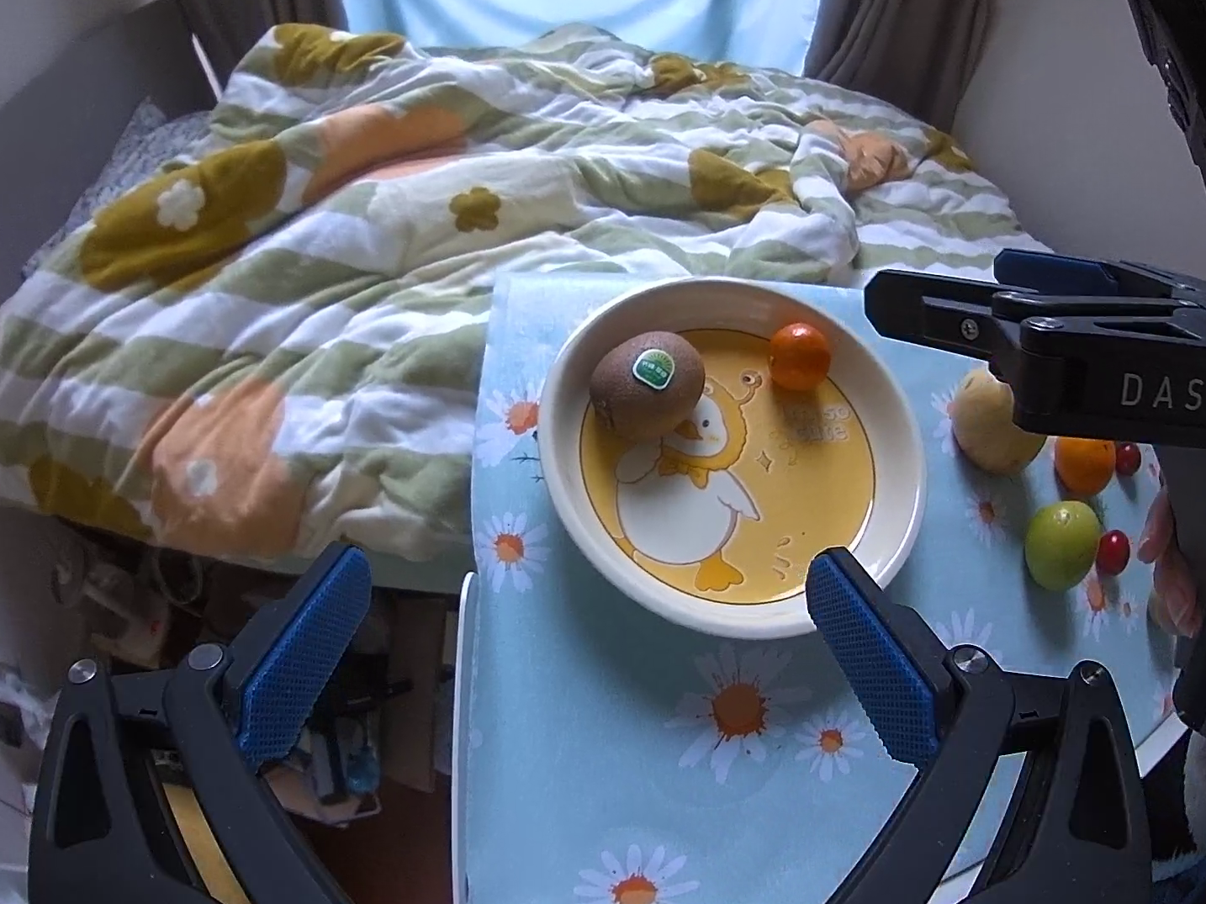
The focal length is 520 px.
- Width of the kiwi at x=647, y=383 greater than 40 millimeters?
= Yes.
